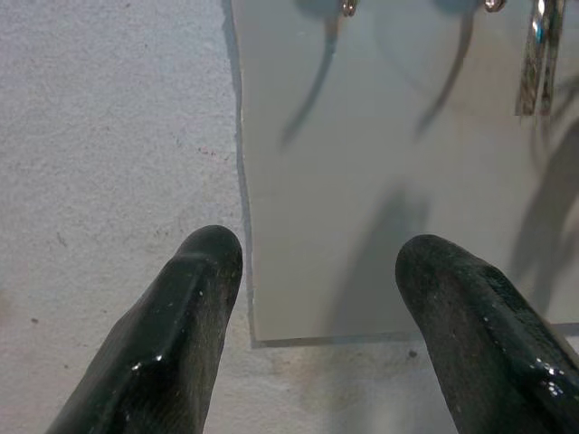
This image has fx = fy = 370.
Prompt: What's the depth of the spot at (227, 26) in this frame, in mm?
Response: Somewhere near 167mm.

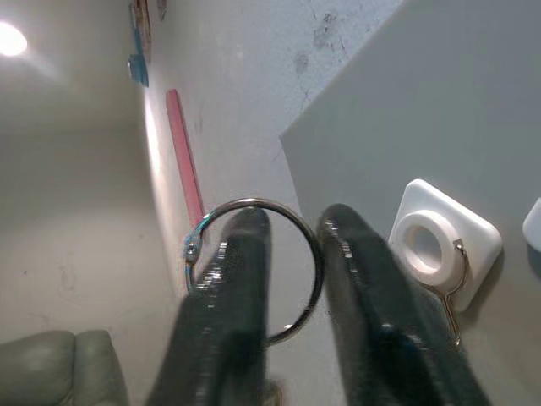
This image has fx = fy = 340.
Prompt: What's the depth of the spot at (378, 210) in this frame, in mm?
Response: Somewhere near 162mm.

